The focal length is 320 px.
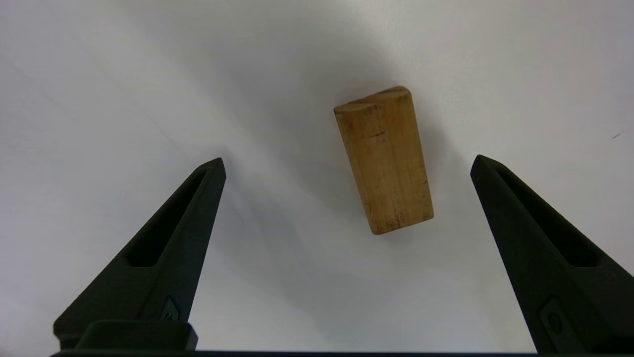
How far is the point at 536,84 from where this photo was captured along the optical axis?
0.14m

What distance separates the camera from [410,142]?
11.9 cm

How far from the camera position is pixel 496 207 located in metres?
0.11

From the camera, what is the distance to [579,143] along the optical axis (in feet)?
0.49

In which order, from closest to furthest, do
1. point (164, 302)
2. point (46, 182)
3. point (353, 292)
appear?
point (164, 302) < point (46, 182) < point (353, 292)

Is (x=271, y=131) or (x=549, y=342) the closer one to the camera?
(x=549, y=342)

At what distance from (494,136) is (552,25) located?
47mm

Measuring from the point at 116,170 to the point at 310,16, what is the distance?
0.10 meters

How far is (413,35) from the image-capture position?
12.4 cm

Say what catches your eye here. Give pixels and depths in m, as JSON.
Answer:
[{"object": "oblong block", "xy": [383, 158], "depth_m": 0.121}]

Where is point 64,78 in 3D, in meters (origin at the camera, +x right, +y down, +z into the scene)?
(-0.098, -0.040, 0.123)

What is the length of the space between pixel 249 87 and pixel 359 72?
0.147 ft

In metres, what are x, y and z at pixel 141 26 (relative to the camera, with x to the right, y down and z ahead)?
(-0.065, -0.057, 0.117)

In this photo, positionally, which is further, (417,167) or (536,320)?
(417,167)

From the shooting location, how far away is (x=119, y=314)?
0.06 metres

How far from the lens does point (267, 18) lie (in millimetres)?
118

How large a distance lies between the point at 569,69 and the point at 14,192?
247mm

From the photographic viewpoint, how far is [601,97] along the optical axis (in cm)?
14.0
